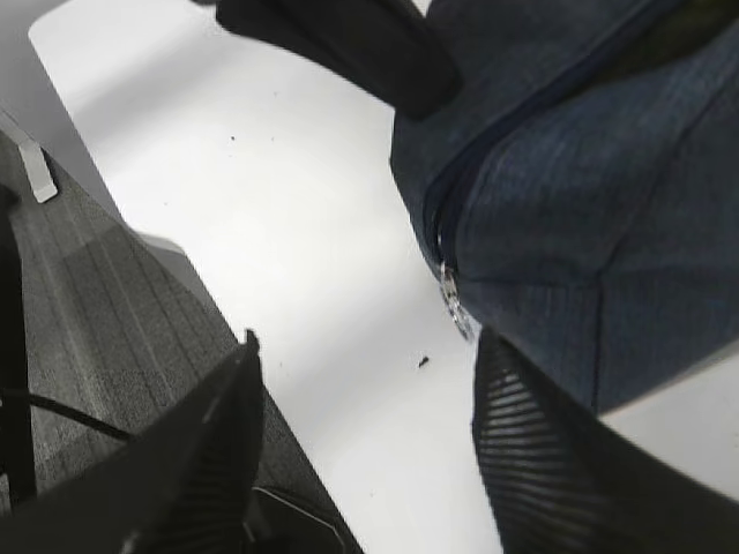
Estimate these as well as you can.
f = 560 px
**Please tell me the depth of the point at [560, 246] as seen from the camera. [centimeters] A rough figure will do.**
Around 18 cm.

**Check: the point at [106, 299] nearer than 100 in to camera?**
yep

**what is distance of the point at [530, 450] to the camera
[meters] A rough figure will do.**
The camera is 0.09 m from the point at [530, 450].

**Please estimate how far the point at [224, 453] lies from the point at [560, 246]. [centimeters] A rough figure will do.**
About 13 cm, straight-line.

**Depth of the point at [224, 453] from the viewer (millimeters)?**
Somewhere near 92 mm.

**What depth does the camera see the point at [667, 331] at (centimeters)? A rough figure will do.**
Depth: 23 cm.

